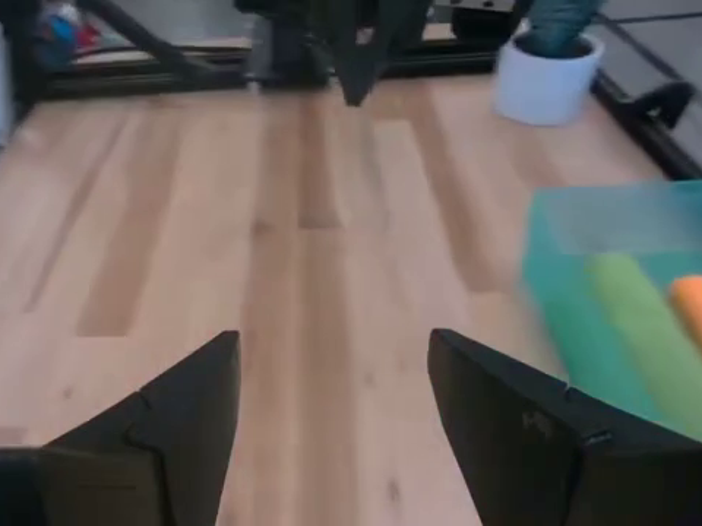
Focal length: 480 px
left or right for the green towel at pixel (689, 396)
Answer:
right
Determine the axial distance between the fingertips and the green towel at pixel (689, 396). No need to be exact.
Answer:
11 centimetres
